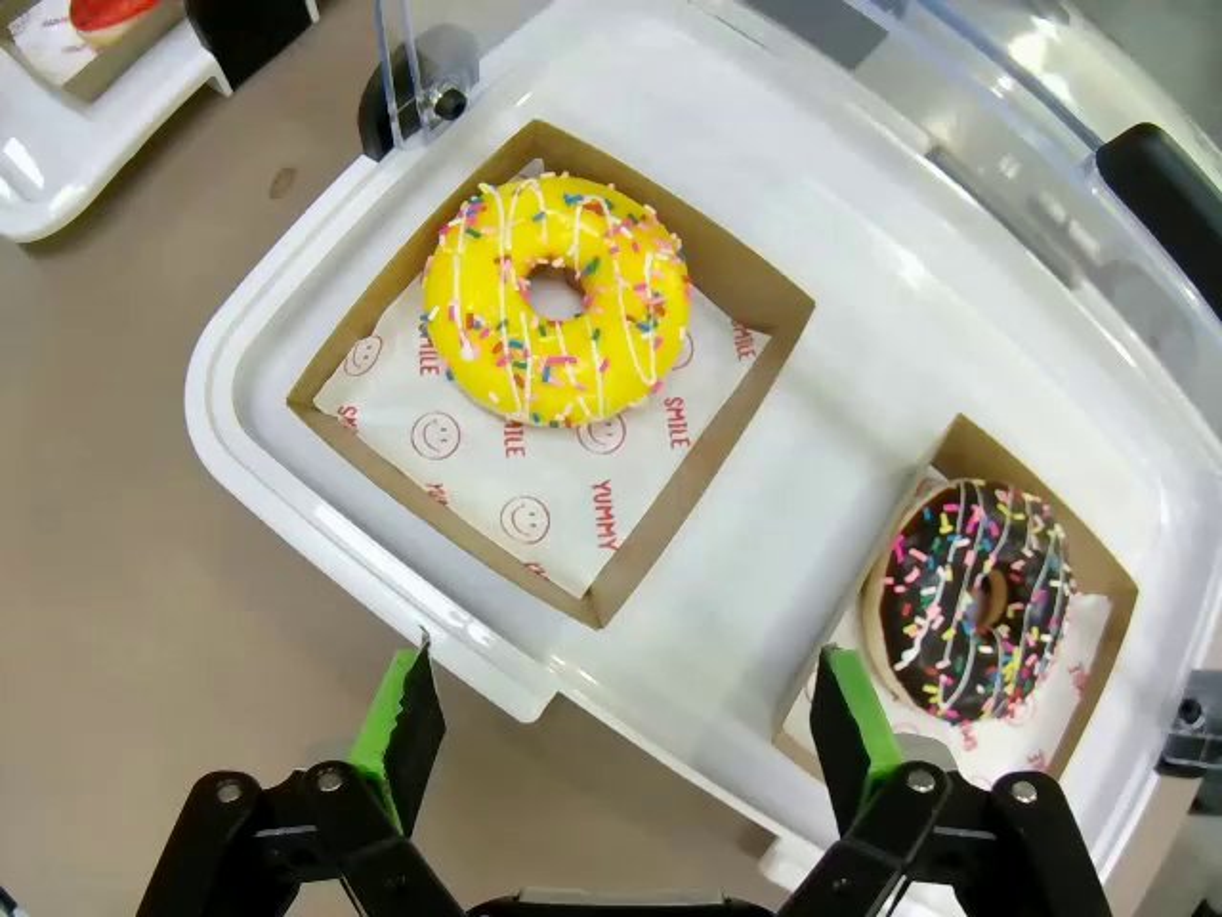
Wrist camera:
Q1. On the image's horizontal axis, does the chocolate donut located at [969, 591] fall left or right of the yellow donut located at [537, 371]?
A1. right

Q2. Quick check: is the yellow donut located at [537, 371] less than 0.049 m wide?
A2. no

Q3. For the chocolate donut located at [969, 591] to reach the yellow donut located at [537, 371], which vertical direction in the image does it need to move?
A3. up

